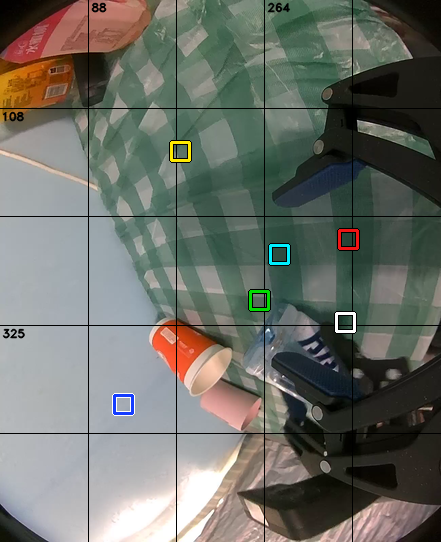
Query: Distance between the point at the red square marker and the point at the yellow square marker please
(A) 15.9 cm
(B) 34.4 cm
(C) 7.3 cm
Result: (A)
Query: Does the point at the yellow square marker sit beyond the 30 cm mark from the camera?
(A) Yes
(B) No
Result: (B)
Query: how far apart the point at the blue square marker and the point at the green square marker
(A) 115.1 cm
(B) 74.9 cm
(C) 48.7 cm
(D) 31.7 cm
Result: (D)
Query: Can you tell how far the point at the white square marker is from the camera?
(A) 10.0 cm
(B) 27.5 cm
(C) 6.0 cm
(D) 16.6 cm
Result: (D)
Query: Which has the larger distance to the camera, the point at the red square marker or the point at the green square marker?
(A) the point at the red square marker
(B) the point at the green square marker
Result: (B)
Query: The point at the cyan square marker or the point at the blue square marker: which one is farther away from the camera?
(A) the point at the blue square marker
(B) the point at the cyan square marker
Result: (A)
